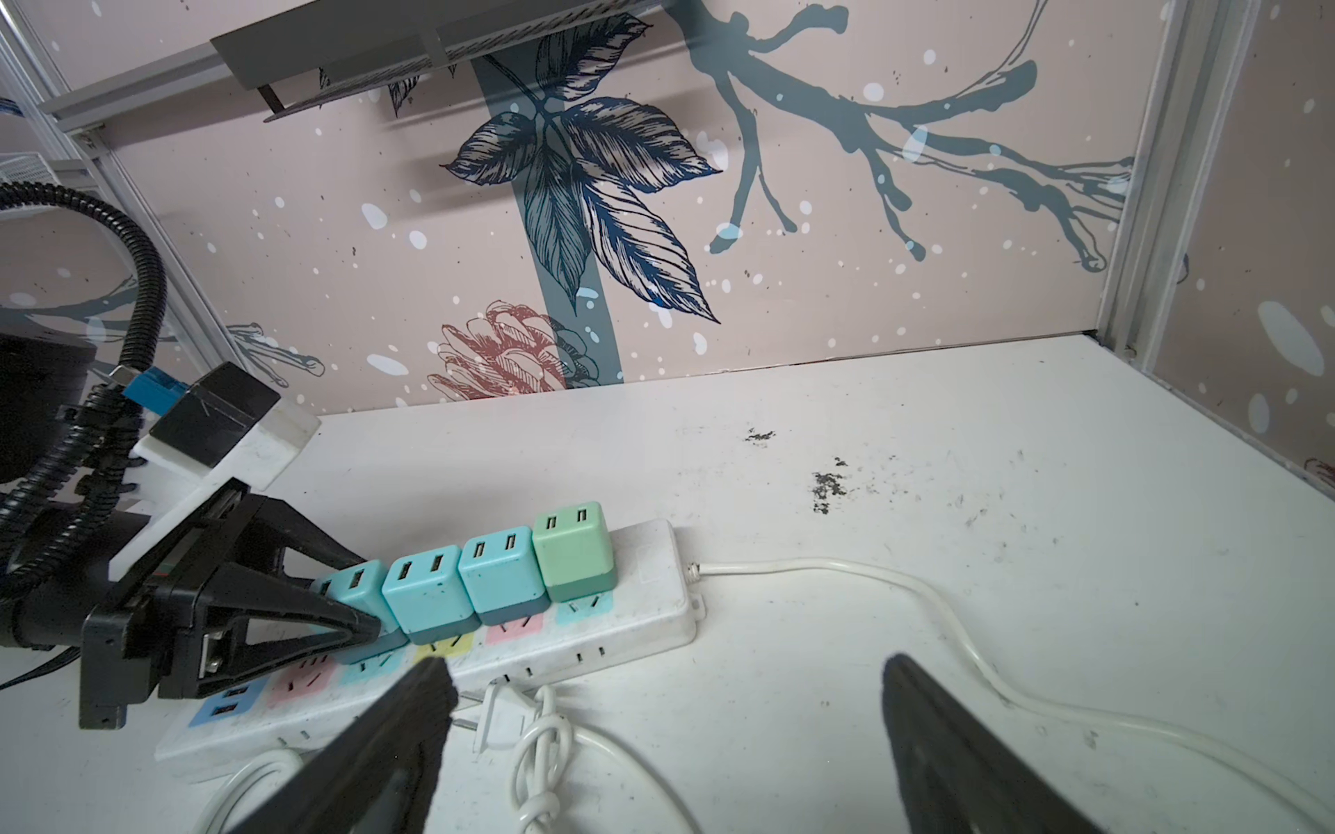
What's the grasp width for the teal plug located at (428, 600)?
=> 4.1 centimeters
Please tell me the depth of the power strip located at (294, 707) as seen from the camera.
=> 25.9 centimeters
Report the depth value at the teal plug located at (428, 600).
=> 25.6 centimeters
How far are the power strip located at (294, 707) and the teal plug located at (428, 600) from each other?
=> 9.5 centimeters
